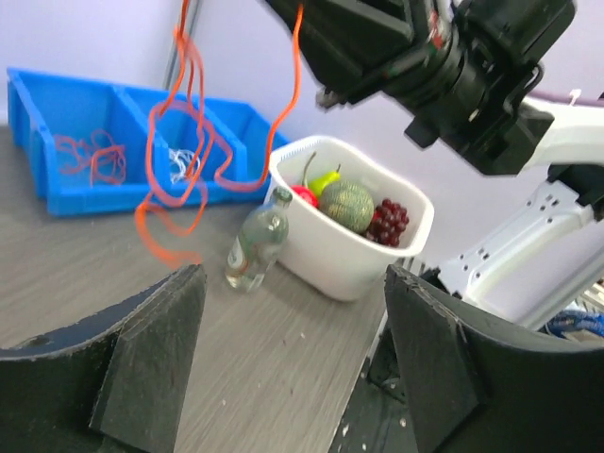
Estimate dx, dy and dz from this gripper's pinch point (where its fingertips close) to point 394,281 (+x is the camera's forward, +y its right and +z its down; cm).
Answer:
(-1.6, 3.6, 0.1)

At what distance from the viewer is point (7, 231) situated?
18.01 inches

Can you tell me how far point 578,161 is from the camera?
0.367m

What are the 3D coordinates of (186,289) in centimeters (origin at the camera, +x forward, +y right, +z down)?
(12.3, -3.9, 2.0)

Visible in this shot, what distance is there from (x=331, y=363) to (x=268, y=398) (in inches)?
4.54

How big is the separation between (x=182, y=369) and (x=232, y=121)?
2.581 ft

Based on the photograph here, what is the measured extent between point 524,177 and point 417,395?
2.414 ft

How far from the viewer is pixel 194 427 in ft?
1.234

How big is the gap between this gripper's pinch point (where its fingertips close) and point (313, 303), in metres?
0.461

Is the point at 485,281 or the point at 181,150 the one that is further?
the point at 181,150

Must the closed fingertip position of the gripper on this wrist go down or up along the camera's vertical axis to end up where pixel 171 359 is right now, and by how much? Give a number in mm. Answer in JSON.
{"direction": "down", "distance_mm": 20}

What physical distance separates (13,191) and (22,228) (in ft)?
0.260

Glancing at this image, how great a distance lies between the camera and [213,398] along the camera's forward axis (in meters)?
0.408

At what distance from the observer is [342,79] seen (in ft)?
0.619

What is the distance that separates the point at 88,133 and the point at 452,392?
29.27 inches

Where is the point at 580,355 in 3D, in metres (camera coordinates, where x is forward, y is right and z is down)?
(0.047, 0.036, 0.016)

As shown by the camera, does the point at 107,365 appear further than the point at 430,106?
No

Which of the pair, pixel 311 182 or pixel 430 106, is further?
pixel 311 182

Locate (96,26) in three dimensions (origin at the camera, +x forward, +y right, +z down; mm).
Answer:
(700, -394, -386)

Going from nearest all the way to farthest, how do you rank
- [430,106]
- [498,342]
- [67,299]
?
[498,342] < [430,106] < [67,299]

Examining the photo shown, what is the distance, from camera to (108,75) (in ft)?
2.573

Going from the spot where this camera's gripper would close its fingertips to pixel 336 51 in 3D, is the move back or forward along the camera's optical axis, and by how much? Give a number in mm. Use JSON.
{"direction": "forward", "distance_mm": 23}

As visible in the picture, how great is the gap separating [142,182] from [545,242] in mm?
580

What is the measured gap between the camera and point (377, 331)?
612 mm

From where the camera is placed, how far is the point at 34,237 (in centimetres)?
46.7

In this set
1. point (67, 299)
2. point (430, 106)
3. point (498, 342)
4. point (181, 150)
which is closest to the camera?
point (498, 342)

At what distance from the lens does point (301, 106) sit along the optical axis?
838mm
